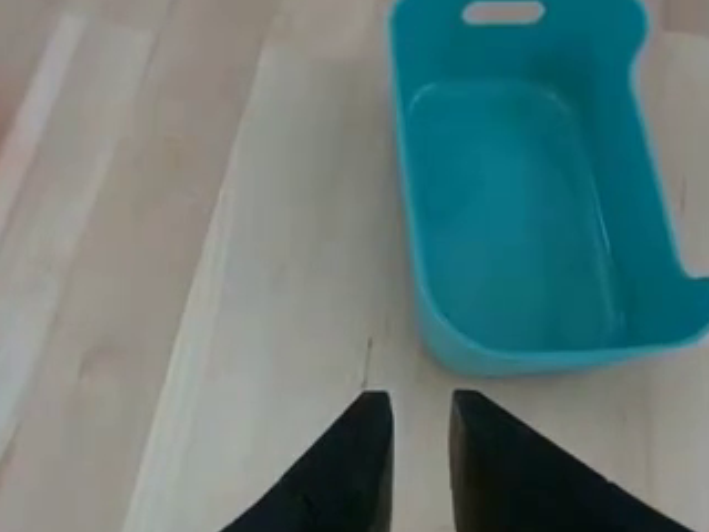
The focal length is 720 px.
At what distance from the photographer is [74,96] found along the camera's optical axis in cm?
31.7

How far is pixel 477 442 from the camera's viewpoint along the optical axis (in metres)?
0.086

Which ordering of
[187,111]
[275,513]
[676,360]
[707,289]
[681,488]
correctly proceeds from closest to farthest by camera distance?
[275,513]
[707,289]
[681,488]
[676,360]
[187,111]

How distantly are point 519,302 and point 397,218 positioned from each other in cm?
6.2

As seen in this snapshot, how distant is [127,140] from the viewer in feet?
1.019

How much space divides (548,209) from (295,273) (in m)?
0.112

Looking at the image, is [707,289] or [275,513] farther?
[707,289]

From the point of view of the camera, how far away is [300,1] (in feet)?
1.144

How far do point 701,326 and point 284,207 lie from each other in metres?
0.165

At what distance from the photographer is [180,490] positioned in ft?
0.838

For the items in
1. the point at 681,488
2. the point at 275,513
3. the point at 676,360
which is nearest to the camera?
the point at 275,513

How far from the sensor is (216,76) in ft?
1.075

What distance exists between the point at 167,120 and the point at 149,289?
79 mm

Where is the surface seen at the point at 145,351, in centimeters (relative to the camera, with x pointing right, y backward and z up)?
(-8.1, -27.5, -3.3)

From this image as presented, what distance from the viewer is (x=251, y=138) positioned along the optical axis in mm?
316

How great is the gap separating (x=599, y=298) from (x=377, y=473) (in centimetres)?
24.0

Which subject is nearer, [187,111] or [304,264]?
[304,264]

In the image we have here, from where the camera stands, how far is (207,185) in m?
0.305

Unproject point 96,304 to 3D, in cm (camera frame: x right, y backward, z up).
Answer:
(-10.1, -28.0, -1.5)

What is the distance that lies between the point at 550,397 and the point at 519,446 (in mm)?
207

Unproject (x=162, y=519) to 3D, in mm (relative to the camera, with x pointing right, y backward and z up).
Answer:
(-68, -251, -90)

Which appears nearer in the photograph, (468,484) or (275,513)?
(275,513)

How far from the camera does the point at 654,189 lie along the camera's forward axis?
0.279m
